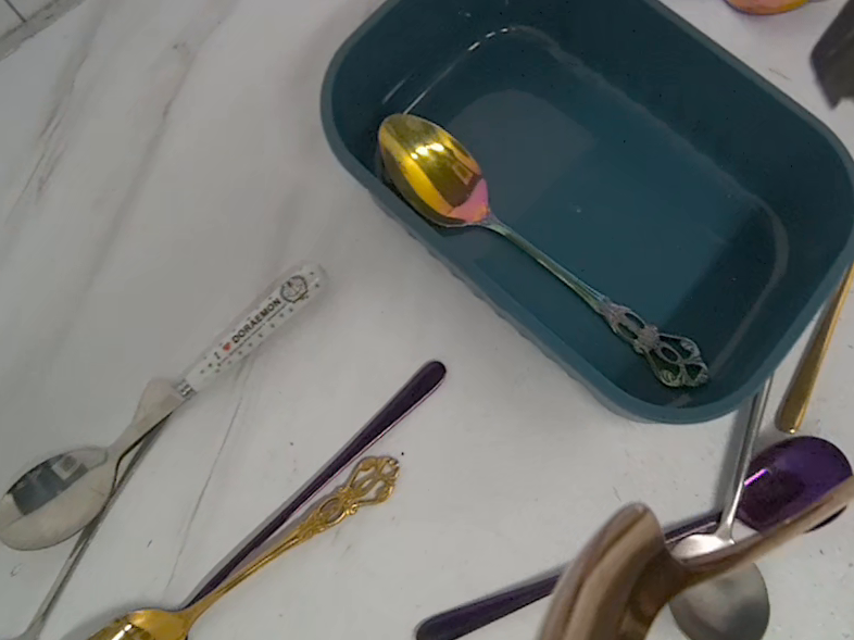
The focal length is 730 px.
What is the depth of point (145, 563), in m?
0.331
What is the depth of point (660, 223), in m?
0.389
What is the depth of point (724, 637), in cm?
32.4
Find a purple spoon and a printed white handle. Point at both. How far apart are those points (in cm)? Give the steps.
Purple spoon: pixel (794, 467), depth ≈ 33.4 cm
Printed white handle: pixel (294, 291), depth ≈ 37.2 cm
Difference in the image plane ≈ 25.0 cm
Depth difference = 37.2 - 33.4 = 3.8 cm
Distance = √(difference in the image plane² + depth difference²) = √(25.0² + 3.8²) = 25.3 cm
